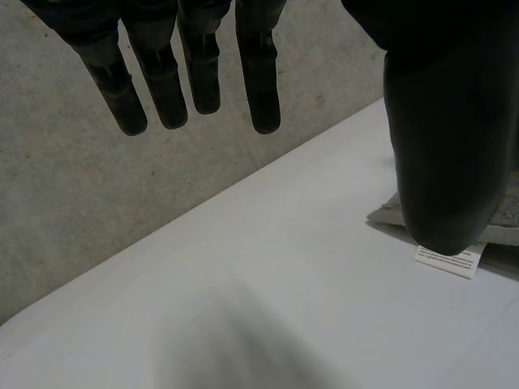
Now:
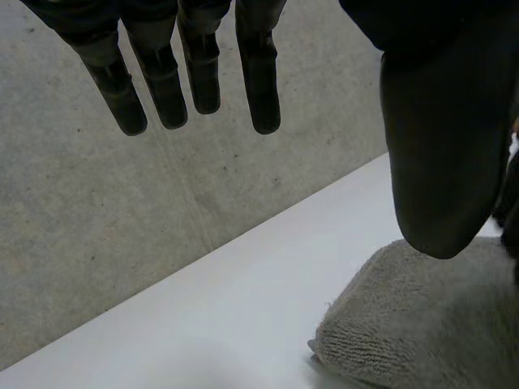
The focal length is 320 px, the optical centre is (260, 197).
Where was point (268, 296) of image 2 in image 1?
[327, 194]
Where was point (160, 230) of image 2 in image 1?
[212, 147]
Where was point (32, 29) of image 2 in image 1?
out of view
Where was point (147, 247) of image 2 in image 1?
[200, 164]
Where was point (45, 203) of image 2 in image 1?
[106, 121]
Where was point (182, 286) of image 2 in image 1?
[238, 197]
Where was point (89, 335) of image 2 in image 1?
[158, 239]
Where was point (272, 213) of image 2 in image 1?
[317, 132]
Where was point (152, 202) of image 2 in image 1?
[202, 119]
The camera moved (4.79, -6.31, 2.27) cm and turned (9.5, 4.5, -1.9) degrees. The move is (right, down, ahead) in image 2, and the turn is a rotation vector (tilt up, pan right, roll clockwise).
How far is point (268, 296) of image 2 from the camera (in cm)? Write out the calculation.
In image 1: (327, 194)
Lens distortion: small
Without the rotation = (327, 194) rotated by (-9.5, -4.5, 1.9) degrees = (301, 249)
Disparity in y = 249 - 296 = -47 px
Pixels from centre = 249 - 197 = 52 px
Depth = (focal length · move down - pixels from centre · move ahead) / disparity = (320 · (-6.31) - 52 · 2.27) / (-47) = (-2019.2 - 118.04) / (-47) = -2137.24 / (-47) = 45.5 cm
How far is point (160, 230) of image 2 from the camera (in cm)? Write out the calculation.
In image 1: (212, 147)
Lens distortion: small
Without the rotation = (212, 147) rotated by (-9.5, -4.5, 1.9) degrees = (187, 198)
Disparity in y = 198 - 230 = -32 px
Pixels from centre = 198 - 197 = 1 px
Depth = (focal length · move down - pixels from centre · move ahead) / disparity = (320 · (-6.31) - 1 · 2.27) / (-32) = (-2019.2 - 2.27) / (-32) = -2021.47 / (-32) = 63.2 cm
